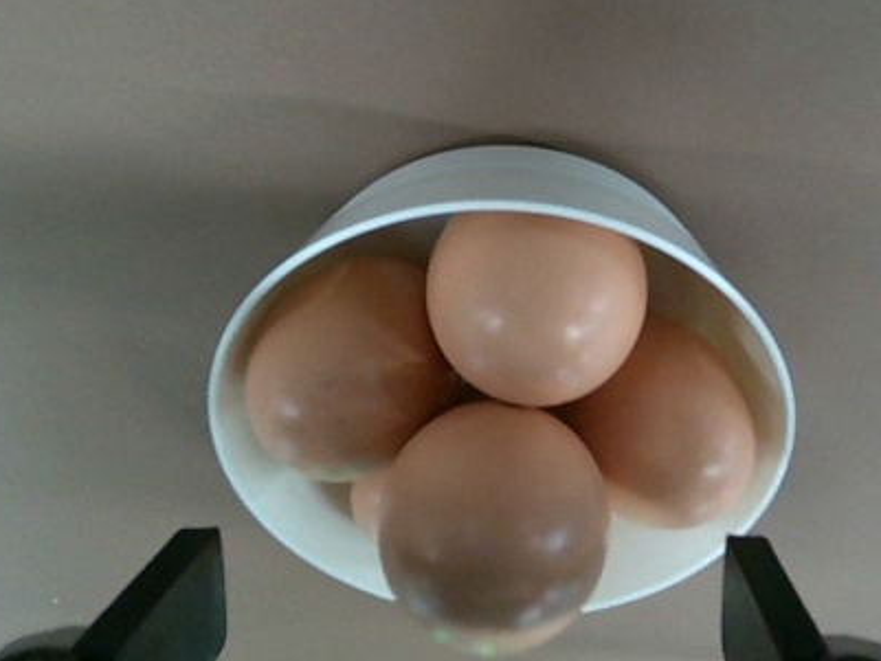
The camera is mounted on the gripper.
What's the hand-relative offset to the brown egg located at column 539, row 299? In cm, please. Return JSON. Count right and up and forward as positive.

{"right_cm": 1.1, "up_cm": 5.1, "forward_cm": -0.6}

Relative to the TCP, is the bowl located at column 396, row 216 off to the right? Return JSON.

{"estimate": false}

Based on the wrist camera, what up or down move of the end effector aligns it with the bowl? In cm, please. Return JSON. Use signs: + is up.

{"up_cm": 6.6}

